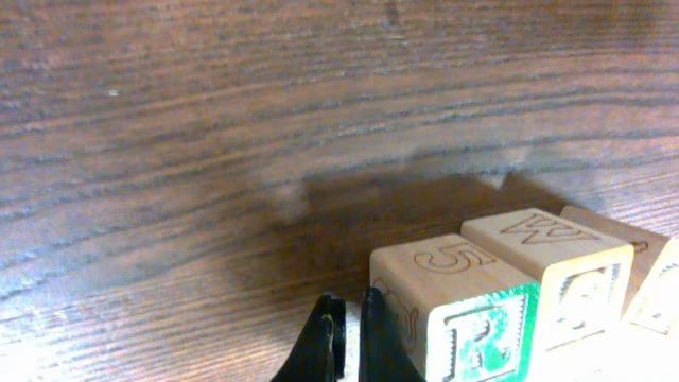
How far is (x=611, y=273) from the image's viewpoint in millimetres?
86

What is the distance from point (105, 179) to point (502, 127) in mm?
104

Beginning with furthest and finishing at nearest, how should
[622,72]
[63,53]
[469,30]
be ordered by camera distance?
[622,72] > [469,30] > [63,53]

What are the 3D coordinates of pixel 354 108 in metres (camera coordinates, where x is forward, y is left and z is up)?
(0.087, -0.004, 0.021)

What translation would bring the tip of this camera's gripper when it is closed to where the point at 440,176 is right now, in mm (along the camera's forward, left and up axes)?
(5, -30, 38)

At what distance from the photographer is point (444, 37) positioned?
0.090 metres

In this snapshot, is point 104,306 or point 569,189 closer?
point 104,306

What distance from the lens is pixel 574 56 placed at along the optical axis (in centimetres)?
10.4

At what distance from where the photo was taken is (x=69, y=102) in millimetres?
68

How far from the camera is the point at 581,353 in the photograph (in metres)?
0.091

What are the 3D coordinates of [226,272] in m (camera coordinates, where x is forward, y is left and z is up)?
(0.087, 0.029, -0.020)

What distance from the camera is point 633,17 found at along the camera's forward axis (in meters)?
0.108

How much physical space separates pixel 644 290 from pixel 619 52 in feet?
0.242

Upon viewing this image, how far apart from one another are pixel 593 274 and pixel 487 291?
1.23 inches

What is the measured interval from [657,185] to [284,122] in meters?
0.146

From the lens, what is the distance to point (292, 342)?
0.099 meters

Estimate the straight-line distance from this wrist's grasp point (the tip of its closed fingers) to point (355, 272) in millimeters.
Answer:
13

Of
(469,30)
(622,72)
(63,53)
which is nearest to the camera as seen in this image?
(63,53)

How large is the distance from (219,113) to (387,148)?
4.3cm

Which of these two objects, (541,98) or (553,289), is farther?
(541,98)

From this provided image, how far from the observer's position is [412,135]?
94mm

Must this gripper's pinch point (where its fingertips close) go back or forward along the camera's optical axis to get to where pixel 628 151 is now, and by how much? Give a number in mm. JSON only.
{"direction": "forward", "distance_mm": 27}

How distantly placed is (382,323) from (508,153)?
67 millimetres

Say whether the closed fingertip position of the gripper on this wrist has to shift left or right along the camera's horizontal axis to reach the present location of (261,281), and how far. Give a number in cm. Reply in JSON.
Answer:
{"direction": "left", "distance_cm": 2.0}

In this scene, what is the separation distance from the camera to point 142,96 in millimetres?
72

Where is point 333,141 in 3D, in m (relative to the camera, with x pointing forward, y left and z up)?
(0.087, 0.002, 0.013)

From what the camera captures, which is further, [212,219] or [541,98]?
[541,98]
